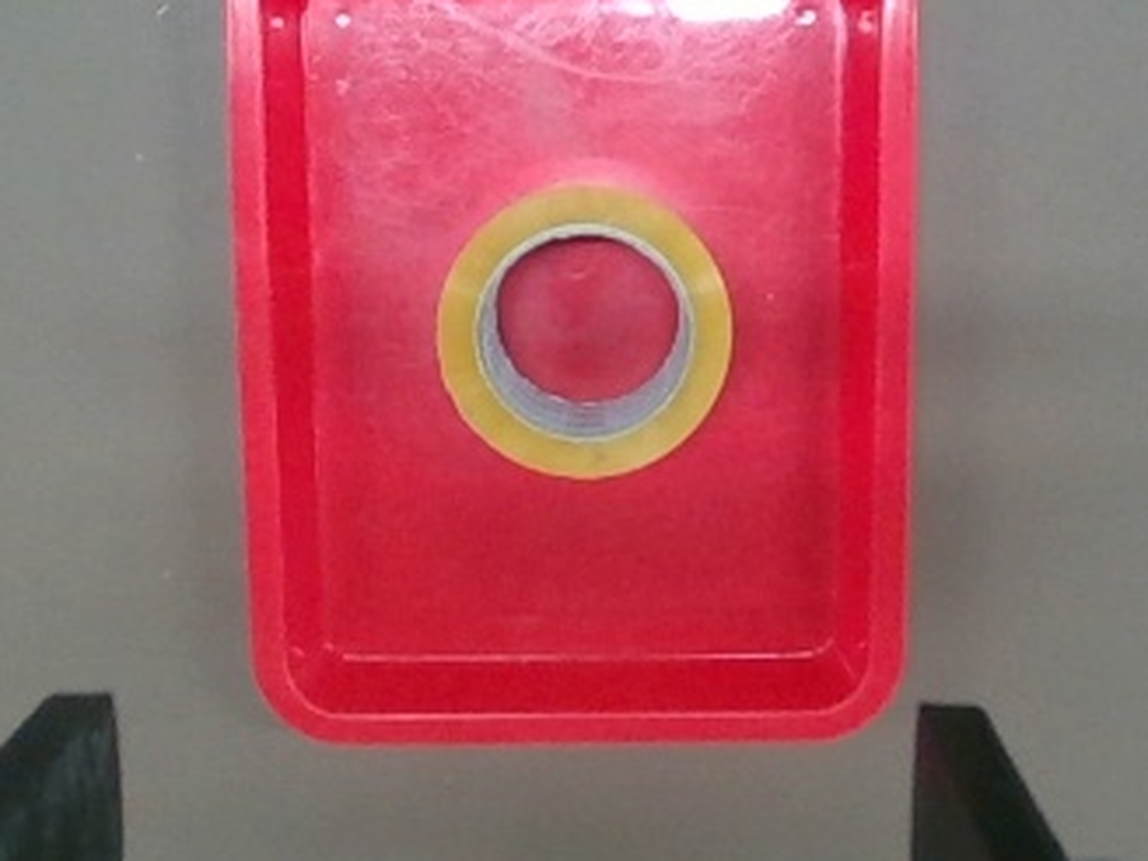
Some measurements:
(1) At the same range, which of the plain red shallow plastic tray at column 579, row 166 or the tape would return more points to a depth camera?
Solution: the plain red shallow plastic tray
(2) Suppose the length of the tape minus the length of the plain red shallow plastic tray at column 579, row 166 came out below zero. Must something have gone wrong?
Solution: no
